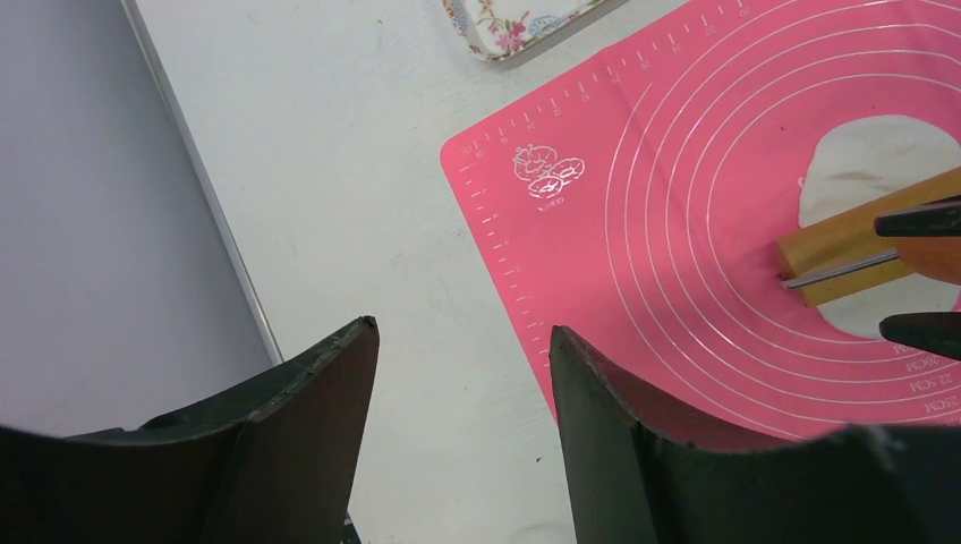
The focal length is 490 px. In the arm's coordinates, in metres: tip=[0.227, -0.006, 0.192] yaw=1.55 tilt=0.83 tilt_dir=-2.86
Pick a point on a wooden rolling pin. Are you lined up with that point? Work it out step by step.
Wooden rolling pin: at (839, 240)
Going straight down, the gripper lands at: (559, 276)
Offset right in the picture ≈ 0.147 m
Offset up in the picture ≈ 0.027 m
Picture right, in the arm's axes = (cos(yaw), sin(yaw)) = (cos(1.55), sin(1.55)) = (0.021, 1.000)
Picture up, in the arm's axes = (-sin(yaw), cos(yaw)) = (-1.000, 0.021)
Move = offset right × picture right + offset up × picture up = 0.147 × (0.021, 1.000) + 0.027 × (-1.000, 0.021) = (-0.024, 0.148) m
Goal = tip + move = (0.227, -0.006) + (-0.024, 0.148) = (0.203, 0.142) m
Distance to move = √((-0.024)² + 0.148²) = 0.150 m
Lined up (within 0.02 m)? 0.150 ≥ 0.02, so no
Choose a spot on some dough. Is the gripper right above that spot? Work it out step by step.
Dough: at (885, 152)
Going straight down, the gripper lands at: (559, 276)
Offset right in the picture ≈ 0.175 m
Offset up in the picture ≈ 0.074 m
Picture right, in the arm's axes = (cos(yaw), sin(yaw)) = (cos(1.55), sin(1.55)) = (0.021, 1.000)
Picture up, in the arm's axes = (-sin(yaw), cos(yaw)) = (-1.000, 0.021)
Move = offset right × picture right + offset up × picture up = 0.175 × (0.021, 1.000) + 0.074 × (-1.000, 0.021) = (-0.070, 0.177) m
Goal = tip + move = (0.227, -0.006) + (-0.070, 0.177) = (0.157, 0.171) m
Distance to move = √((-0.070)² + 0.177²) = 0.190 m
Lined up (within 0.02 m)? 0.190 ≥ 0.02, so no
